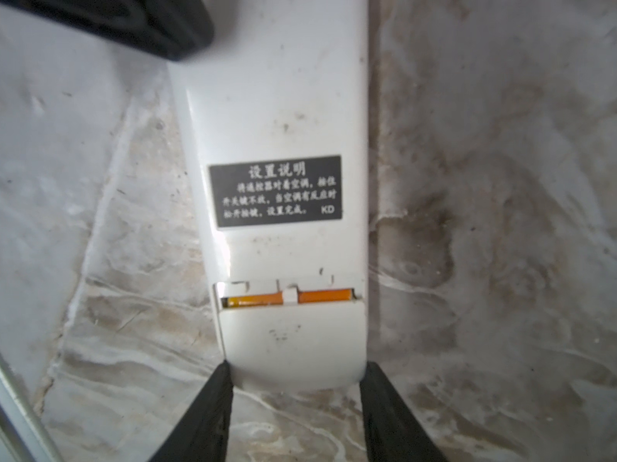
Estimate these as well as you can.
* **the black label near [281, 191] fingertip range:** 64 mm
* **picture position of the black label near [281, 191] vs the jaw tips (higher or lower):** higher
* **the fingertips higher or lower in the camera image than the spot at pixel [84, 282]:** lower
